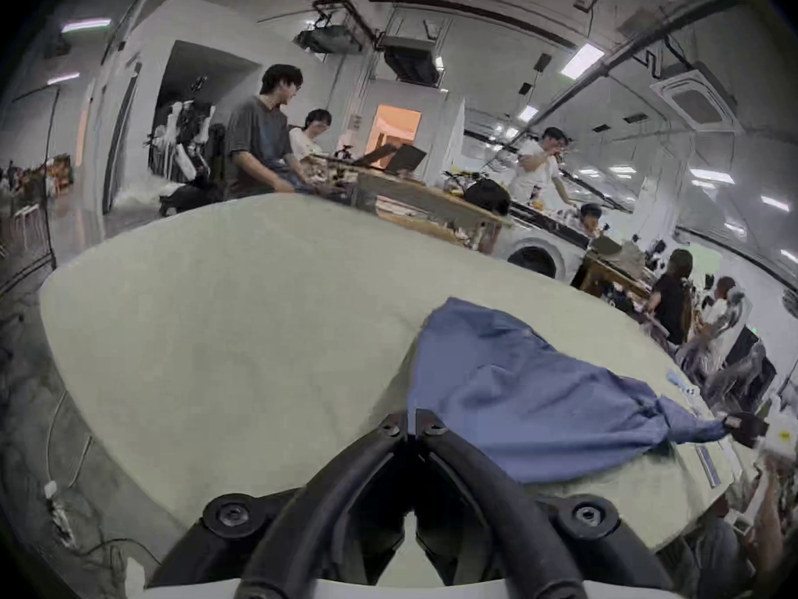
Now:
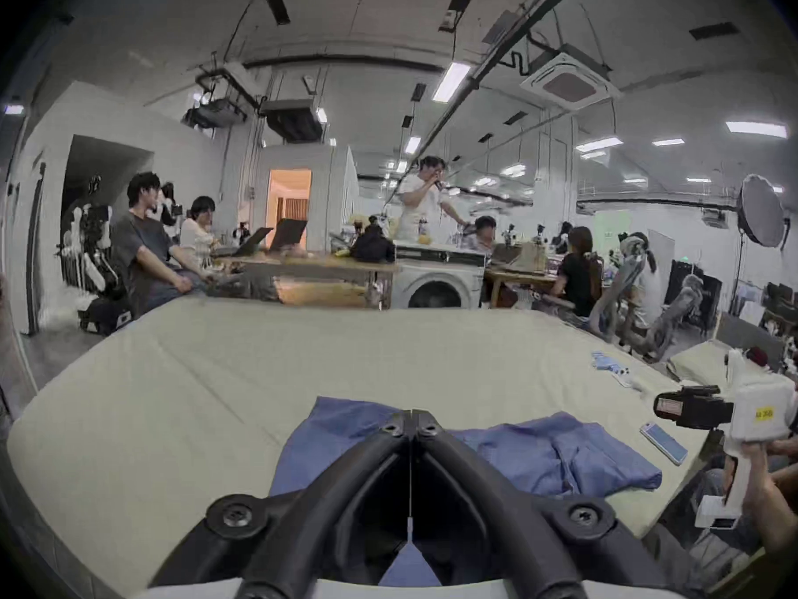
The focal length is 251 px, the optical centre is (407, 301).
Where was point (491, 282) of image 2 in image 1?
[585, 270]
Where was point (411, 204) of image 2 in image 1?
[526, 168]
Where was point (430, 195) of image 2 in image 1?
[547, 165]
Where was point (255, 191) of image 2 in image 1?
[361, 121]
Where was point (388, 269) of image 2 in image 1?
[500, 219]
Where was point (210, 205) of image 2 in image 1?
[326, 118]
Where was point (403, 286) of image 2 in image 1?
[508, 241]
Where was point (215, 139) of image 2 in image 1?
[326, 64]
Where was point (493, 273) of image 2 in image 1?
[593, 260]
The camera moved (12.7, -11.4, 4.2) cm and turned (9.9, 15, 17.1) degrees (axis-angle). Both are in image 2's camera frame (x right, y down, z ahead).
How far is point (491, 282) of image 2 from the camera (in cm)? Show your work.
Same point in image 1: (585, 270)
Lens distortion: too large to triangulate
Depth ≈ 173.4 cm
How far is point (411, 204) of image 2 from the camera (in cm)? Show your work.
Same point in image 1: (526, 168)
Lens distortion: too large to triangulate
Depth ≈ 209.7 cm
